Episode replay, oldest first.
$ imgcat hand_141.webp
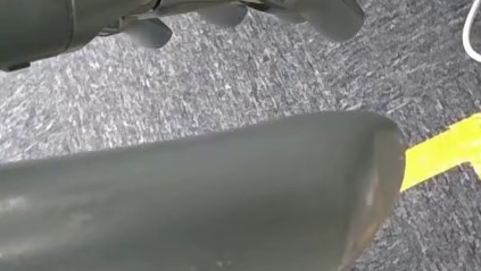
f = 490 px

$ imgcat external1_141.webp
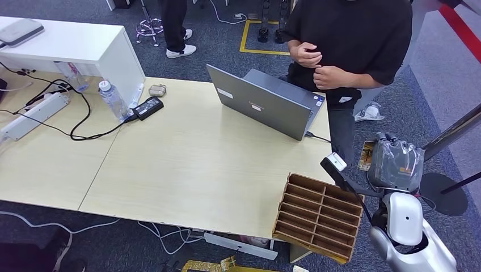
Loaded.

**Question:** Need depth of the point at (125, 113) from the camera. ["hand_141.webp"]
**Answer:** 30.1 in

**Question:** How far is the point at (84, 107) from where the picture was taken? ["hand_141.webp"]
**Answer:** 31.7 in

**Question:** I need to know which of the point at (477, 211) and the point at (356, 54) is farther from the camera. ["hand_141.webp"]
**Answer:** the point at (356, 54)

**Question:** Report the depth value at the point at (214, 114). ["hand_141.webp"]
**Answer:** 27.3 in

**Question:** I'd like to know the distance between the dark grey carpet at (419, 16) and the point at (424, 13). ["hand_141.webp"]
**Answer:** 0.3 in

